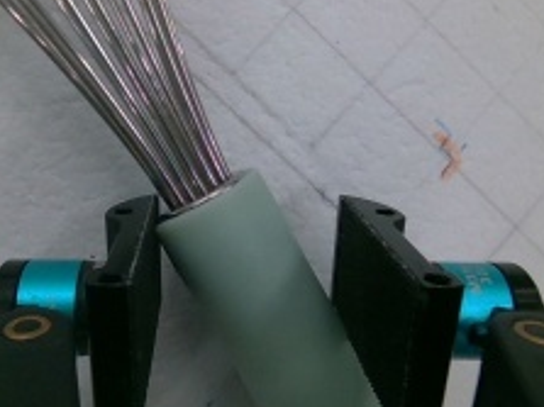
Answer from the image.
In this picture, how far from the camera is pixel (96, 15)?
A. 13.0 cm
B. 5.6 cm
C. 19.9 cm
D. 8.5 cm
D.
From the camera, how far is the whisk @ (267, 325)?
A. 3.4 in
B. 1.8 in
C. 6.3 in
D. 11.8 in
A.
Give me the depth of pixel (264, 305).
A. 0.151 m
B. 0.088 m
B.
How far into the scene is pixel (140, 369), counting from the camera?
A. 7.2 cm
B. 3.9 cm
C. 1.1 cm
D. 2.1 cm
A.
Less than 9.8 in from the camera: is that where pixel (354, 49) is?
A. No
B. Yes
B.
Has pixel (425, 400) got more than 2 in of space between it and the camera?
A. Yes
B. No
A.
